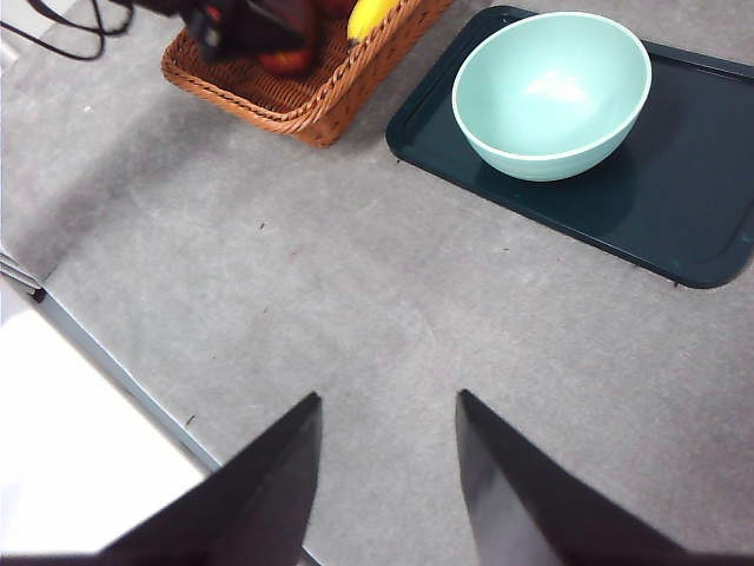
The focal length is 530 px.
What do the fingertips have to move, sideways, up/down and forward/back, to reach the basket at pixel [312, 109]? Reply in plain English. Should be 5.3 centimeters to the left, 4.9 centimeters up and 29.9 centimeters forward.
State whether the teal bowl at pixel [550, 93] appears left or right of the gripper. Tell me briefly. From what I can see, right.
How far forward must the end effector still travel before its fingertips draw even with the teal bowl at pixel [550, 93]? Tell me briefly. 30.8 centimeters from the fingertips.
In the wrist camera's image, what's the vertical gap between the teal bowl at pixel [550, 93] and the gripper's pointing direction? Tell me briefly. Looks like 5.9 centimeters up.
Estimate the distance from the fingertips to the black tray at pixel [666, 205]. Tell me briefly. Approximately 28.7 centimeters.
